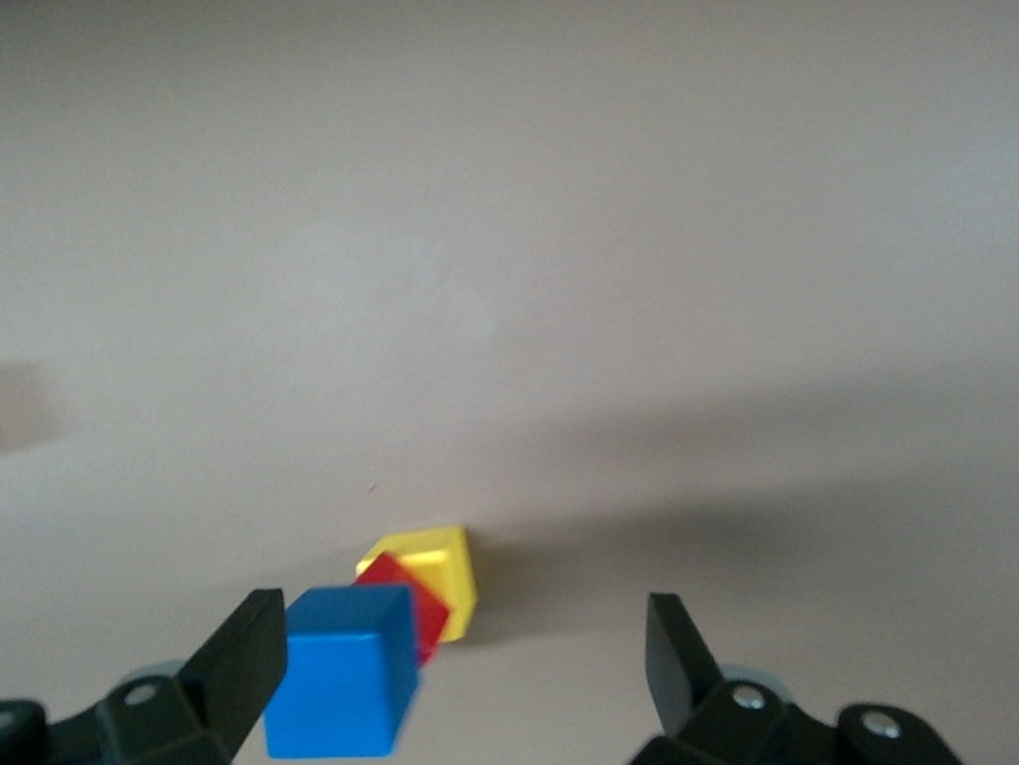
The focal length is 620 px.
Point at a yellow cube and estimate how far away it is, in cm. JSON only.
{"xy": [433, 553], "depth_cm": 32.1}
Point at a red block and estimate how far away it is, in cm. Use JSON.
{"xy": [384, 572], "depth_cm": 30.0}
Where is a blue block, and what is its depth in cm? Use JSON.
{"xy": [347, 686], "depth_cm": 21.9}
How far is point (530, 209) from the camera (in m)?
0.354
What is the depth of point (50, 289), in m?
0.383
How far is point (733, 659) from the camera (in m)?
0.362
